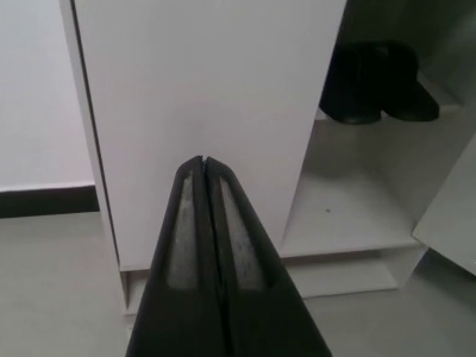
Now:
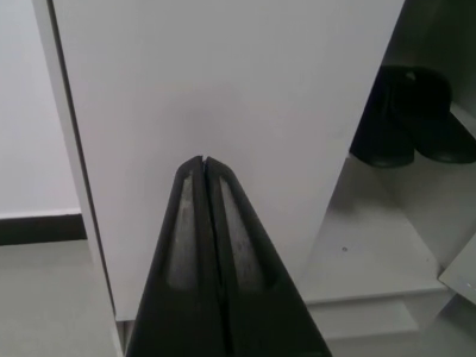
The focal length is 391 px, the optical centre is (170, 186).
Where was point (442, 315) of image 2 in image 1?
[417, 271]
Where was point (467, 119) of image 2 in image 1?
[430, 86]
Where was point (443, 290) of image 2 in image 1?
[416, 246]
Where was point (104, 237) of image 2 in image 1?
[112, 184]
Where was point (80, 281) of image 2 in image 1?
[87, 247]
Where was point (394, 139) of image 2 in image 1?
[364, 102]
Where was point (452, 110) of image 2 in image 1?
[419, 78]
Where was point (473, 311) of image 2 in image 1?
[448, 269]
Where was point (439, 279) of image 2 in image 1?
[412, 234]
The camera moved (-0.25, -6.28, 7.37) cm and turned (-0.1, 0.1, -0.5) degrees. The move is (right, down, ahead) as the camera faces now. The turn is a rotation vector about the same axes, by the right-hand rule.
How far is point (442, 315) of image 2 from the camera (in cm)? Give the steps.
In image 1: (417, 271)
Lens distortion: too large to triangulate
Estimated depth ≈ 76.7 cm
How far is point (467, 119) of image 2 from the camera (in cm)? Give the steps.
In image 1: (430, 86)
Lens distortion: too large to triangulate
Estimated depth ≈ 56.1 cm
